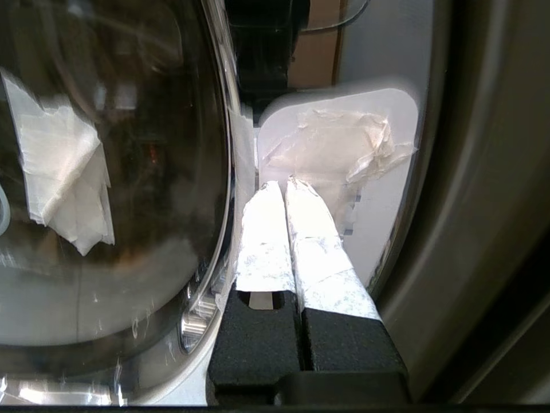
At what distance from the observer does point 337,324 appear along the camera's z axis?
7.9 cm

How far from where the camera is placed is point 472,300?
21.3 cm

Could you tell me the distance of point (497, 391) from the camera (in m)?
0.230

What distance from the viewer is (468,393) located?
0.246m

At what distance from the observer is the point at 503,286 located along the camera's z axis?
205 millimetres

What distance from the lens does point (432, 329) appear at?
0.758 ft
